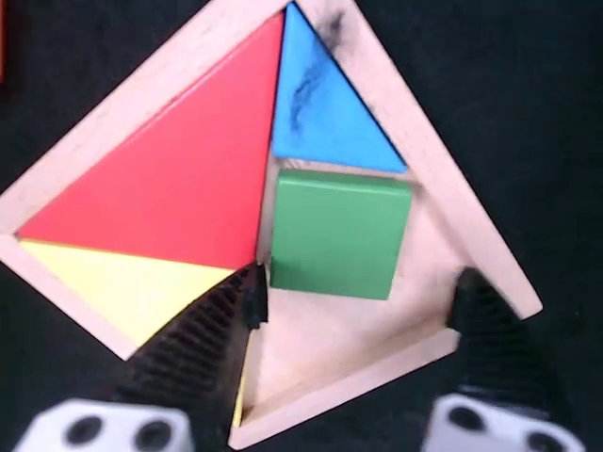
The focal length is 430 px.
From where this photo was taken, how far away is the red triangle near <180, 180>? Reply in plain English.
The distance between the lens and the red triangle near <180, 180> is 11.6 centimetres.
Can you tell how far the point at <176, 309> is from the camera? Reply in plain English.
In this image, the depth of the point at <176, 309> is roughly 13.7 centimetres.
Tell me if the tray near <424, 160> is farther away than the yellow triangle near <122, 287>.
No.
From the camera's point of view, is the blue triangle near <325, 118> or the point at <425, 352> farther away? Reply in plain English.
Given the point at <425, 352> and the blue triangle near <325, 118>, the farther one from the lens is the point at <425, 352>.
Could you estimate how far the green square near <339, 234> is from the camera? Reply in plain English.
The green square near <339, 234> is at a depth of 11.7 centimetres.
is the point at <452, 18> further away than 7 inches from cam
No.
